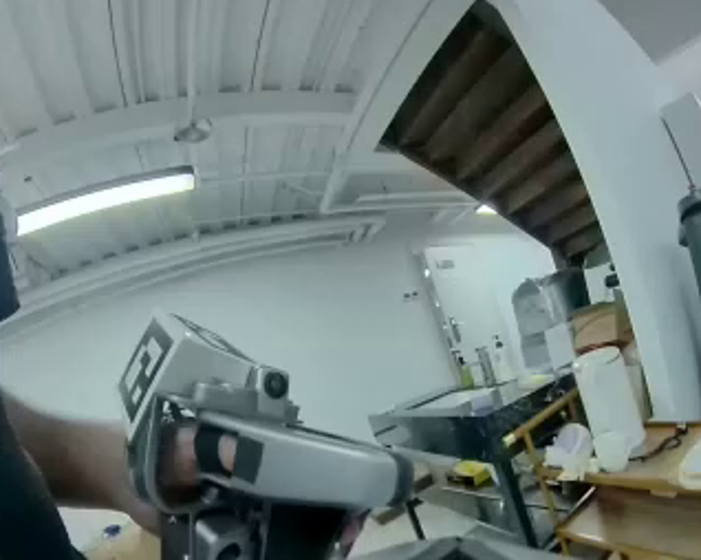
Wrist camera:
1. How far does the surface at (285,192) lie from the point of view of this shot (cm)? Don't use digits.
three hundred forty-two centimetres
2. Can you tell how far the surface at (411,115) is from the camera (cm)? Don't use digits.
two hundred forty-nine centimetres
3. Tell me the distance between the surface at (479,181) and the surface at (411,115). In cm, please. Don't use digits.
eighty-five centimetres
